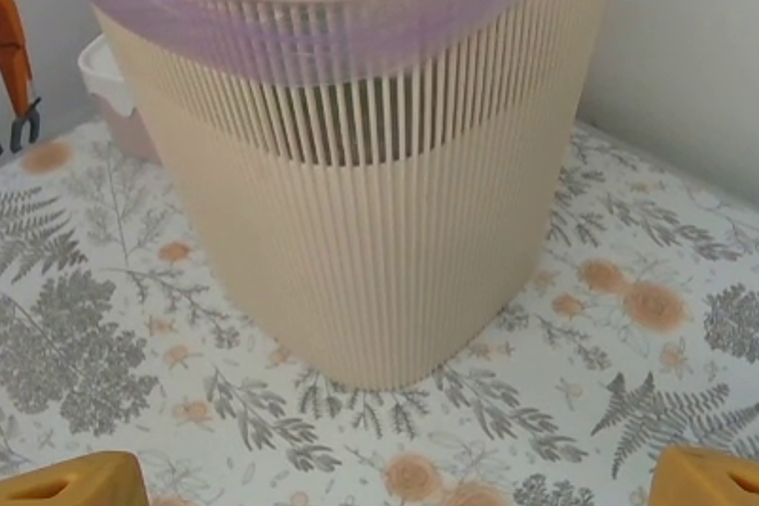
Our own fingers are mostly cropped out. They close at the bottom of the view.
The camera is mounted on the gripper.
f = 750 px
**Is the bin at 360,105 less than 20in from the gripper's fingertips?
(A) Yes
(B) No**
A

